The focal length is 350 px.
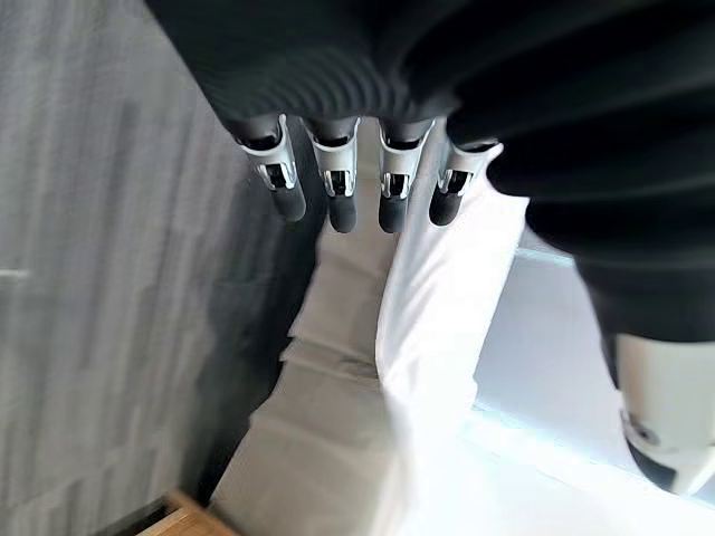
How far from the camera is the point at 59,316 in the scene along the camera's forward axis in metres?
0.56

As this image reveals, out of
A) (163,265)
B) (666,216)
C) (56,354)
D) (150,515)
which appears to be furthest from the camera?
(150,515)

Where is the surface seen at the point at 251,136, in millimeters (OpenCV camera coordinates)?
(-32, -42, 98)

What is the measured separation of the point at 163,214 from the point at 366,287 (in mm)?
412

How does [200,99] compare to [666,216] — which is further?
[200,99]

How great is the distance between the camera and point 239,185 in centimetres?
78.6

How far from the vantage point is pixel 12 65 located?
43.1 centimetres

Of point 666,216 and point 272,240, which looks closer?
point 666,216

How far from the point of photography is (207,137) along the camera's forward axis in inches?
27.01

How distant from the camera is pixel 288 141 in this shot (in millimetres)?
118

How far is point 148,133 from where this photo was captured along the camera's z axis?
0.59 metres

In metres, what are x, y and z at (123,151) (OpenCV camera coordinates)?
(-0.393, -0.223, 0.571)

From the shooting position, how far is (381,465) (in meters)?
0.75

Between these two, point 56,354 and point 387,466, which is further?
point 387,466

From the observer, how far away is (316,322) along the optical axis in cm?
76.7

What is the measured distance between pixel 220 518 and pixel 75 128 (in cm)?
87.5

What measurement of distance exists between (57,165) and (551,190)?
2.194 ft

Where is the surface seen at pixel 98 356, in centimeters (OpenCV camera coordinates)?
(-48.2, 12.5, 63.5)

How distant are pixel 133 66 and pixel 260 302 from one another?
1.846 feet

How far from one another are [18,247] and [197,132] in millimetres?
340

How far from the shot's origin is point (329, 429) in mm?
776

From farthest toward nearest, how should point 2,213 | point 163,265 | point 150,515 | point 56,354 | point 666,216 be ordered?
point 150,515, point 163,265, point 56,354, point 2,213, point 666,216

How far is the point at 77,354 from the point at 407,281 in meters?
0.58
